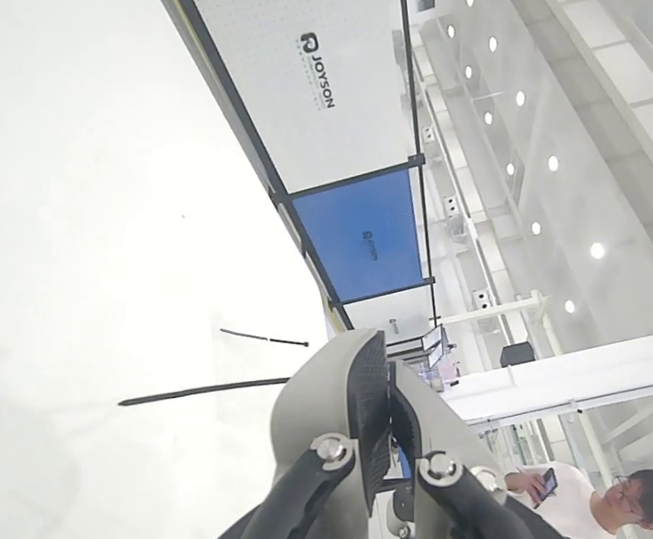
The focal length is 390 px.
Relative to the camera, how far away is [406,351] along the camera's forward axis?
3480 mm

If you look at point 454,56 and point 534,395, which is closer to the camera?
point 534,395

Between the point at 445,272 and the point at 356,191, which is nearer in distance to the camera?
the point at 356,191

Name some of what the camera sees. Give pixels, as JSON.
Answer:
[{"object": "thin black zip tie", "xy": [206, 389]}]

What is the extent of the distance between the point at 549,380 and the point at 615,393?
1.593ft

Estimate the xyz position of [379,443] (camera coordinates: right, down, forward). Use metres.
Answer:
(0.016, 0.052, 0.109)

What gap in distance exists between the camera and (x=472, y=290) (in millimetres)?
4837

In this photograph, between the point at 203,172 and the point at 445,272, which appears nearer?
the point at 203,172

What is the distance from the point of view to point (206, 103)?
45.4 centimetres

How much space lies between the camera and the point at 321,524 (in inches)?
3.14

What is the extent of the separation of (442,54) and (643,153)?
364.5 centimetres

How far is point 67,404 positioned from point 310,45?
1.92m

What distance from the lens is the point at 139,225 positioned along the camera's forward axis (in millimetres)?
278

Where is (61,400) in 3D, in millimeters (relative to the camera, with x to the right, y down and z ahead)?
(-112, 59, 181)

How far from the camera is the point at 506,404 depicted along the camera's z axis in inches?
119.58

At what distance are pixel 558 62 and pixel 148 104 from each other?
18.463 ft

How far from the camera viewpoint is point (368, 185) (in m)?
2.29

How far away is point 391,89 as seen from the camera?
196.1 cm
